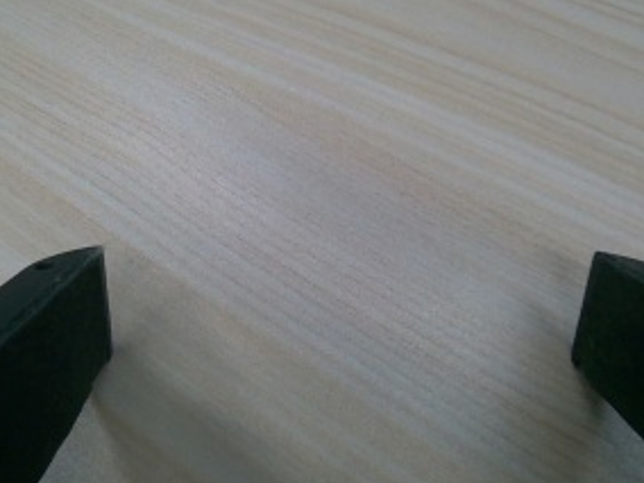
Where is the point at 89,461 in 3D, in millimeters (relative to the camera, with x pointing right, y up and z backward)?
(-42, -40, -87)

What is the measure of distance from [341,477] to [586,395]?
0.050m

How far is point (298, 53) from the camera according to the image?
135 mm

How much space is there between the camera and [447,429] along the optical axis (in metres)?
0.094

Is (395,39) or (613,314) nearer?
(613,314)

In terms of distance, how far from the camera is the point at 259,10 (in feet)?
0.466

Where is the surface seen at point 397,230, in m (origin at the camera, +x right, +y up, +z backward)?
(0.017, 0.003, -0.112)

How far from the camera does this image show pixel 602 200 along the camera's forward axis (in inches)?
4.67

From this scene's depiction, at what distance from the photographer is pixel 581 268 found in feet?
0.363

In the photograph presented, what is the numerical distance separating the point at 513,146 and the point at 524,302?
41 millimetres

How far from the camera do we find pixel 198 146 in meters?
0.119

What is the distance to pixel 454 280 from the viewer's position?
108mm

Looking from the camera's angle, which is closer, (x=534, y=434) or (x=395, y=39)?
(x=534, y=434)

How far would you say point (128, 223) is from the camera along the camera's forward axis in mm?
109

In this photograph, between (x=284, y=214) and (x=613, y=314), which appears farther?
(x=284, y=214)

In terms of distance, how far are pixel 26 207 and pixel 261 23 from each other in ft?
0.265

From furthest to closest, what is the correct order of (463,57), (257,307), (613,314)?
(463,57)
(257,307)
(613,314)

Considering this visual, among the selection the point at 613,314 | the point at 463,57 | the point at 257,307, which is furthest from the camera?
the point at 463,57

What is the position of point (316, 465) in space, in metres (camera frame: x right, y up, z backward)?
(-0.001, -0.041, -0.090)

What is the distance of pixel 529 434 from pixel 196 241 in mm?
77

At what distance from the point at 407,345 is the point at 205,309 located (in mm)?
42

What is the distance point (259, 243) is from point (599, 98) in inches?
3.84

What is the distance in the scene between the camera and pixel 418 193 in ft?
0.383
